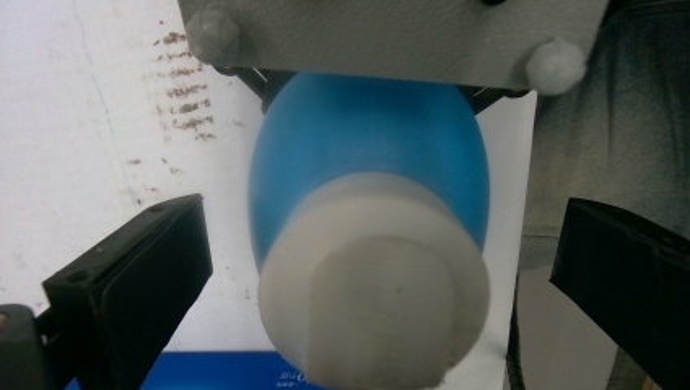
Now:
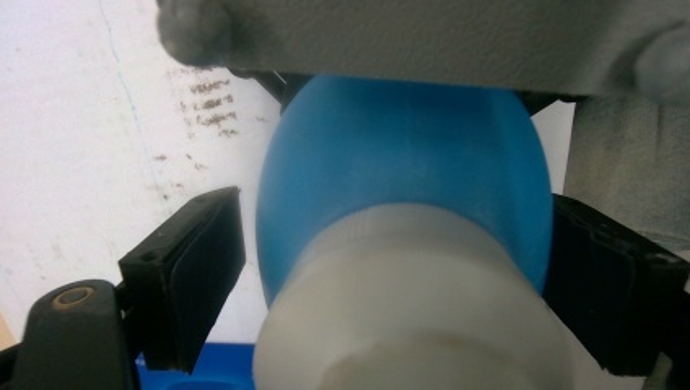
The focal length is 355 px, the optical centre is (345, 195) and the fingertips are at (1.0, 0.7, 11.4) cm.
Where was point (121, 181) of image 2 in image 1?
[92, 186]
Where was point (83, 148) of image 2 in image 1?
[52, 152]
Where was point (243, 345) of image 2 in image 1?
[216, 351]
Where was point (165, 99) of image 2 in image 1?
[140, 103]
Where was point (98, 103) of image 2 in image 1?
[69, 106]
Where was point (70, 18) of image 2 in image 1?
[41, 20]
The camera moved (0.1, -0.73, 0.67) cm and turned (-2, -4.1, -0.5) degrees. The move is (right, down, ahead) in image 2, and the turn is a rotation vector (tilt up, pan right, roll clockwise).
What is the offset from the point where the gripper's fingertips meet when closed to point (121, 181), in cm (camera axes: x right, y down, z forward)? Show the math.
Match in image 1: (92, 186)
Lens distortion: small, but the point shifts too little to triangulate reliably
Estimated depth ≈ 27.6 cm
Right of the camera ≈ -17.6 cm
Down from the camera ≈ -1.1 cm
Offset = (right, down, depth) − fingertips = (-17.6, -1.1, 27.6) − (1.0, 0.7, 11.4) = (-18.6, -1.8, 16.2) cm
Would closing now pinch that exact spot? no
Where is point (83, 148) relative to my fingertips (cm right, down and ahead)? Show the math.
Match in image 1: (52, 152)
Lens distortion: small
Without the rotation = (52, 152) rotated by (2, 4.1, 0.5) degrees = (92, 140)
Parallax in x = 92 − 83 = 9 px, too small to triangulate
Estimated depth ≈ 26.9 cm
Right of the camera ≈ -20.1 cm
Down from the camera ≈ -3.6 cm
Offset = (right, down, depth) − fingertips = (-20.1, -3.6, 26.9) − (1.0, 0.7, 11.4) = (-21.1, -4.3, 15.5) cm
Would closing now pinch that exact spot? no
